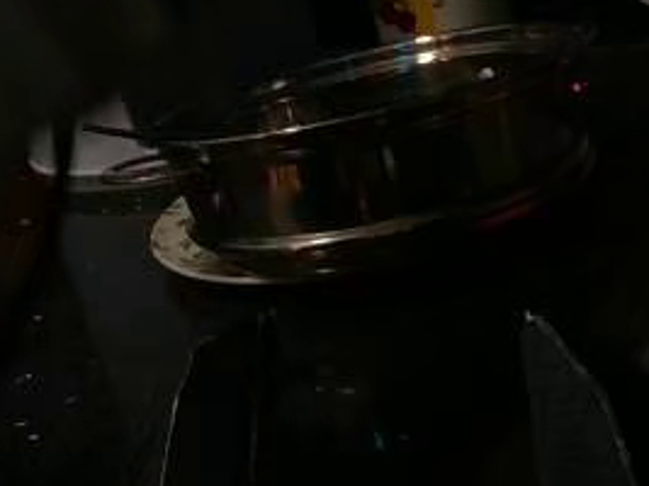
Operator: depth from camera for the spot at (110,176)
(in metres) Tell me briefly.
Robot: In this image, the depth of the spot at (110,176) is roughly 0.55 metres.
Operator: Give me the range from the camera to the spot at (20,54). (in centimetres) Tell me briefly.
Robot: Along the camera's viewing axis, the spot at (20,54) is 20 centimetres out.
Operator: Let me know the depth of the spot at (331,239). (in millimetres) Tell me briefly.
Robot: In camera coordinates, the spot at (331,239) has a depth of 341 millimetres.
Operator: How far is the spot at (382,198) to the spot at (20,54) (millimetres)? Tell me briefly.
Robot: The distance of the spot at (382,198) from the spot at (20,54) is about 161 millimetres.
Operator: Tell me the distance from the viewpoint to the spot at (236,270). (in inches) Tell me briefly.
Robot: The estimated depth of the spot at (236,270) from the camera is 14 inches.
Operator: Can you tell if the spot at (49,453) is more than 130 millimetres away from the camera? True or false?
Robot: true
